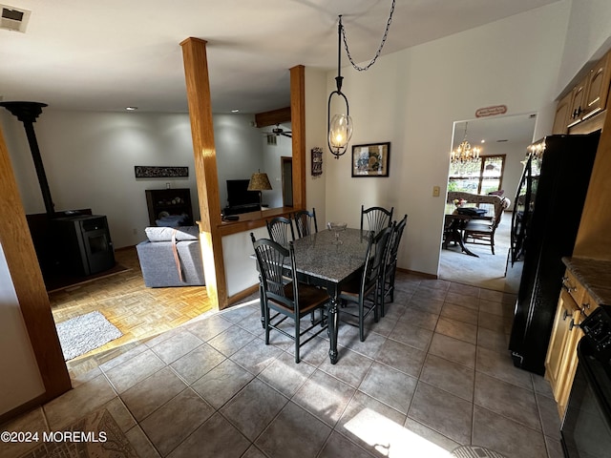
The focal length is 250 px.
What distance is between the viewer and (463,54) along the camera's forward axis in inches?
109

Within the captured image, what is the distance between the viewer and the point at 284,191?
707 centimetres

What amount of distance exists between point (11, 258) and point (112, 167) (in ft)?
14.6

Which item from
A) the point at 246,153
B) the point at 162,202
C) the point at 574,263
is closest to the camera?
the point at 574,263

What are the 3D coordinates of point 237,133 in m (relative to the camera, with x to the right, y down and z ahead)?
(-1.81, -2.54, 6.56)

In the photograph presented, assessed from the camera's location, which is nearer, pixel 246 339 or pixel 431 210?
pixel 246 339

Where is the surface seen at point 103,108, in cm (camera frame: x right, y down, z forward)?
(-375, -225, 461)

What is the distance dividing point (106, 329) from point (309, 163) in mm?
3112

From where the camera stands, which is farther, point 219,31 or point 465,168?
point 465,168

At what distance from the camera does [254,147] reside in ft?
22.9

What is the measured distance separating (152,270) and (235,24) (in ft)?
9.76

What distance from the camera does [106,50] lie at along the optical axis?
2.49 metres

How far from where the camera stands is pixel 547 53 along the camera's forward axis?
93.4 inches

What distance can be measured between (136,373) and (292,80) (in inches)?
144

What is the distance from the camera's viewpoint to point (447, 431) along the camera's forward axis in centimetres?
140

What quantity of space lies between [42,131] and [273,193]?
4.80 metres

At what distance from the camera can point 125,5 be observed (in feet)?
6.12

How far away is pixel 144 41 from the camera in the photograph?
7.82 feet

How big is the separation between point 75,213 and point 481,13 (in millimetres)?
6246

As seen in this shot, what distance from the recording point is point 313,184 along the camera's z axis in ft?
12.7

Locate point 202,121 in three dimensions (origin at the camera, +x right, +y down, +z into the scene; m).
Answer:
(-1.01, -1.05, 2.43)

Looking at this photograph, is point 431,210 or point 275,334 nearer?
point 275,334

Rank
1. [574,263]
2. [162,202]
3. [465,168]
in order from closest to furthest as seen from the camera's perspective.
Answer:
[574,263], [162,202], [465,168]
